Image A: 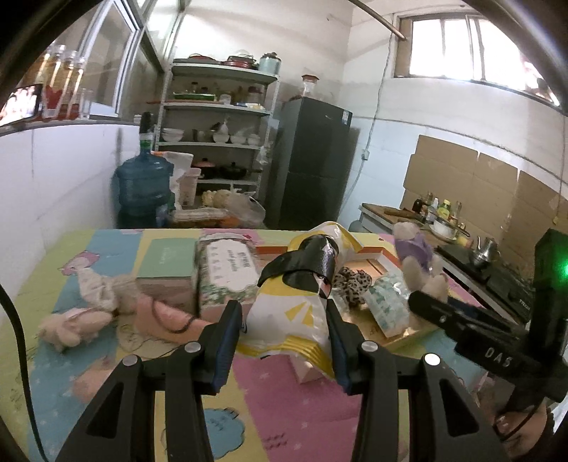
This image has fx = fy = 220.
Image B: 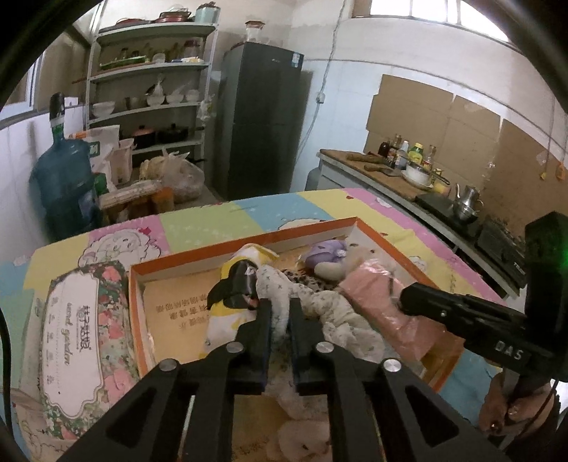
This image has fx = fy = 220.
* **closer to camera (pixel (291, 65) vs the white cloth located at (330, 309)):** the white cloth located at (330, 309)
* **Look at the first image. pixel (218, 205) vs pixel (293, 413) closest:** pixel (293, 413)
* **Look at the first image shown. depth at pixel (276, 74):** 152.1 cm
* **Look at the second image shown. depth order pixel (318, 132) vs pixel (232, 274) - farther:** pixel (318, 132)
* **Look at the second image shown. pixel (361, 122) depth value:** 138.0 cm
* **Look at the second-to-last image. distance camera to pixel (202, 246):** 29.0 cm
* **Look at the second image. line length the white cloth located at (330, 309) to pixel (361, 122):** 170.3 cm
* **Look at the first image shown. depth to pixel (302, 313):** 9.3 cm
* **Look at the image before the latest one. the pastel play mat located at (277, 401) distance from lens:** 16.8 cm
